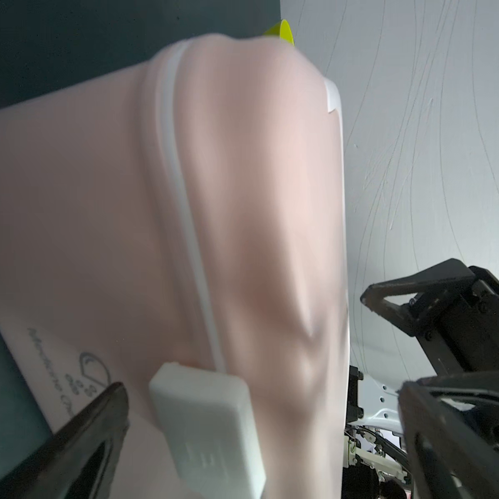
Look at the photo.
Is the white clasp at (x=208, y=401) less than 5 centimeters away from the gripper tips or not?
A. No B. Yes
B.
